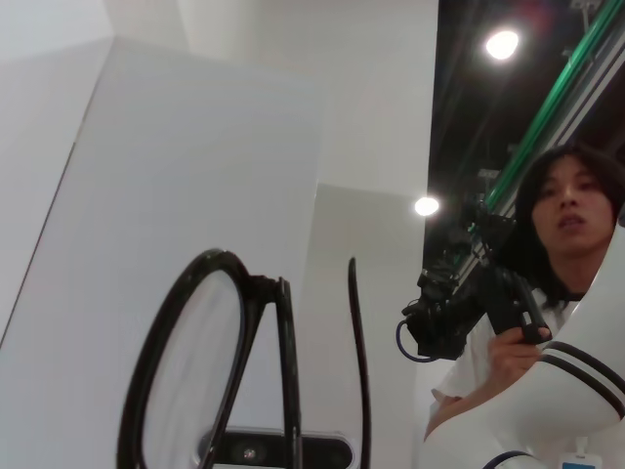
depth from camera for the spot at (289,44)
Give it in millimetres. 2440
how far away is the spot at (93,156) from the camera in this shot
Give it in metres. 0.918
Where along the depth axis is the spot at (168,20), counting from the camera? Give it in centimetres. 135.9
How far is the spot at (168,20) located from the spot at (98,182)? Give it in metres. 0.617
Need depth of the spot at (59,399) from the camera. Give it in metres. 0.751
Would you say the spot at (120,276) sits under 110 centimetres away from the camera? yes
